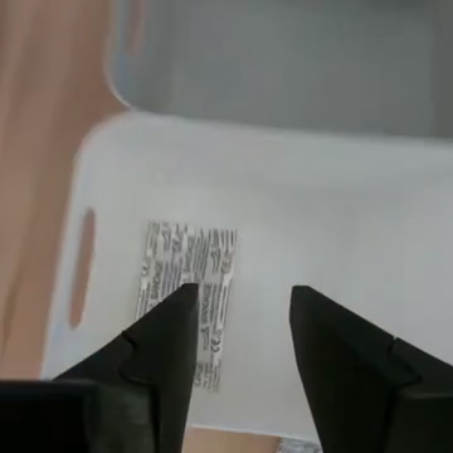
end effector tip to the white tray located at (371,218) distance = 6.4in.
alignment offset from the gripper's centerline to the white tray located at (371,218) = Right by 3.5in, down by 0.8in.
